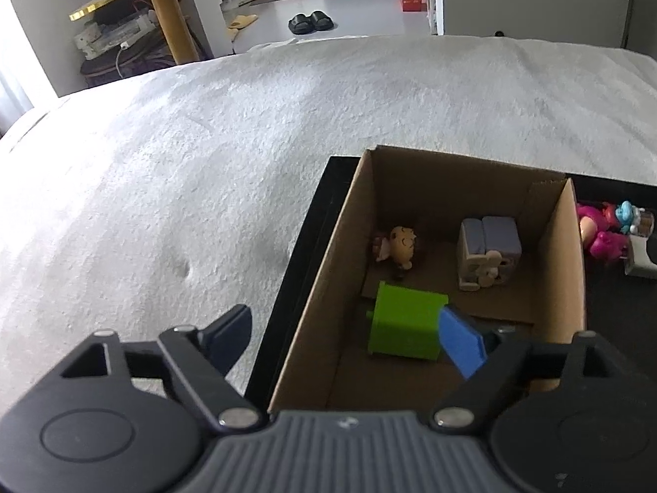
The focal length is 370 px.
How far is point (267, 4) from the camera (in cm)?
257.9
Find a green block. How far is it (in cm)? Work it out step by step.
Pixel: (405, 324)
Edges: (402, 356), (413, 289)
Span in the image = √((413 - 402)² + (356 - 289)²) = 68 px
True span ≈ 4.6 cm
Depth = focal length × true span / span in the image = 370 × 4.6 / 68 = 25.0 cm
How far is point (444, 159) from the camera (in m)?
0.256
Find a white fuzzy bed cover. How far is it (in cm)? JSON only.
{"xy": [146, 206], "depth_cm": 43.4}
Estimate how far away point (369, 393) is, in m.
0.240
